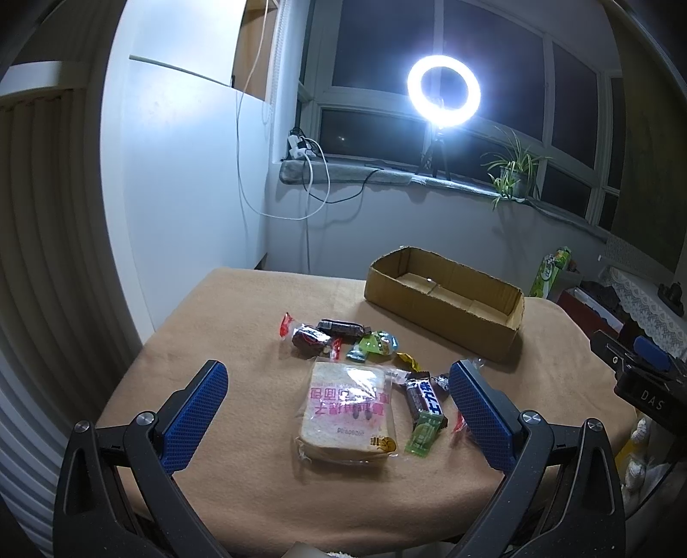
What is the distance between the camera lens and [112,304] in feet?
0.838

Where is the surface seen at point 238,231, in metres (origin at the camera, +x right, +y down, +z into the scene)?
(-0.258, -0.138, 0.636)

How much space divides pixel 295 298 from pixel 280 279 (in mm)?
70

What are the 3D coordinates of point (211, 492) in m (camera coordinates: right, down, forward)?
(-0.109, 0.177, 0.153)

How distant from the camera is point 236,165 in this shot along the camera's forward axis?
1.808 ft

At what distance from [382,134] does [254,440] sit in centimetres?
161.5

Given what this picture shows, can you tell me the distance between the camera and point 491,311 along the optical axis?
1.446 feet

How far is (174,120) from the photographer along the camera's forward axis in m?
0.283

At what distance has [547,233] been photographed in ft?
2.666

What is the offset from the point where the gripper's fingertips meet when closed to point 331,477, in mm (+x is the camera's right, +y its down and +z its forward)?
(-6, 134, 56)

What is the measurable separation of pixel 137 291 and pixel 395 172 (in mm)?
769

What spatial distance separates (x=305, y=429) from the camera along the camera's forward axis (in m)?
0.199

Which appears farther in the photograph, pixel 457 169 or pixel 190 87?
pixel 457 169

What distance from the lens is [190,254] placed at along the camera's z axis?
0.422 metres

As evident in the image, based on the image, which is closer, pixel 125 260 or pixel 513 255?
pixel 125 260

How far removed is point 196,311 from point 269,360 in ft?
0.532

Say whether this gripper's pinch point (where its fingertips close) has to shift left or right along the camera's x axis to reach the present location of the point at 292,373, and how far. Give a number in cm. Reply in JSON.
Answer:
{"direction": "left", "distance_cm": 5.4}

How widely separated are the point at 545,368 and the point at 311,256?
787 millimetres

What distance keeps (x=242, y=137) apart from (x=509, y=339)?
0.681 metres

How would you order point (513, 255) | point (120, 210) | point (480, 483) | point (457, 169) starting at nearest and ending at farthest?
point (480, 483)
point (120, 210)
point (513, 255)
point (457, 169)

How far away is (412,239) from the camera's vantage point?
2.873 ft

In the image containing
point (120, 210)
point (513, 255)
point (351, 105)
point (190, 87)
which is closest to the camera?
point (120, 210)

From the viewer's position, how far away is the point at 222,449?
0.637ft

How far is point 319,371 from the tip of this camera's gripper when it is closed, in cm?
14.1

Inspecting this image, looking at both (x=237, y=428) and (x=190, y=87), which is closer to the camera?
(x=237, y=428)

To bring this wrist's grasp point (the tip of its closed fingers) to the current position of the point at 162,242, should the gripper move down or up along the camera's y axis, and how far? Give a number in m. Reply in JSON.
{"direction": "up", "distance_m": 0.099}

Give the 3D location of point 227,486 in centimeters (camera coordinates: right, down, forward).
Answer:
(-9.5, 17.3, 16.3)
